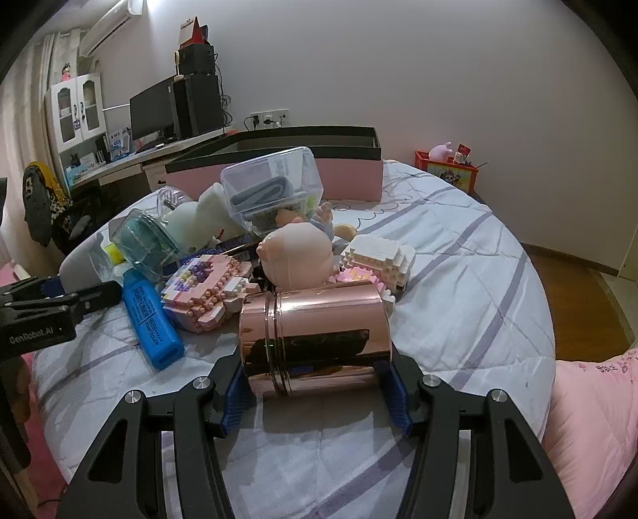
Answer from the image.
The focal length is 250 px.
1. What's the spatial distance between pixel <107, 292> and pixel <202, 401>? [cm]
12.9 cm
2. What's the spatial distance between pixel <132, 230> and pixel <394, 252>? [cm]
17.9 cm
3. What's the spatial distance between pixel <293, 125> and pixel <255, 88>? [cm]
34.0 cm
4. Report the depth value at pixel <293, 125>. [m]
1.230 m
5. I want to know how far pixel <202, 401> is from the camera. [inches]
2.6 in
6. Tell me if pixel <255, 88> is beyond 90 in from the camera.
No
